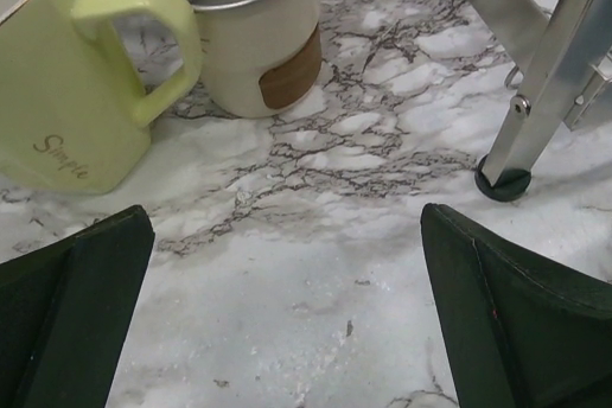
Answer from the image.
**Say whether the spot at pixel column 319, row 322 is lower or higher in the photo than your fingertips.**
Lower.

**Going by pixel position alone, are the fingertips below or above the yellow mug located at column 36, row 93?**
Below.

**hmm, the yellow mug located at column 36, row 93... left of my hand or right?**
Left.

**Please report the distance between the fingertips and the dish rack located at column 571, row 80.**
4.0 in.

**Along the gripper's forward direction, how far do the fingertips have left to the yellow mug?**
1.4 in.

